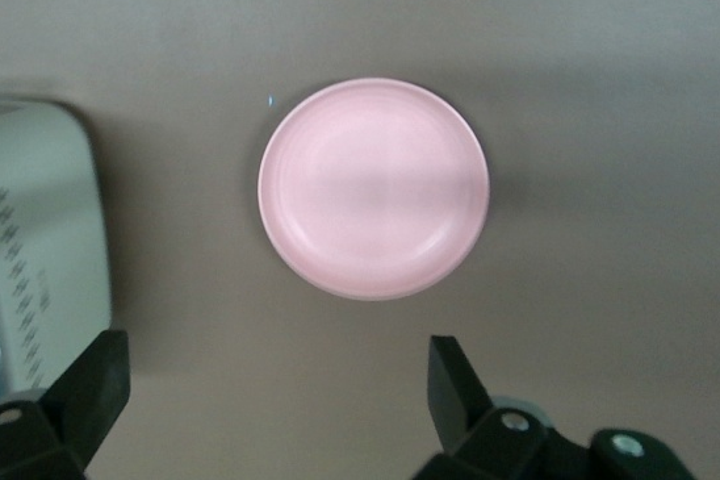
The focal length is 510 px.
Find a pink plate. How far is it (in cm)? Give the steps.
Location: (373, 188)
Endpoints: (258, 189), (489, 189)
Size in the image = 489 − 258 = 231 px
Physical size ≈ 20.3 cm
Depth = focal length × physical size ÷ size in the image = 510 × 20.3 ÷ 231 = 44.8 cm
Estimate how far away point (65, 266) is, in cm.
40.6
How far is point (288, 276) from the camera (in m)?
0.495
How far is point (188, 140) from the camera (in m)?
0.466
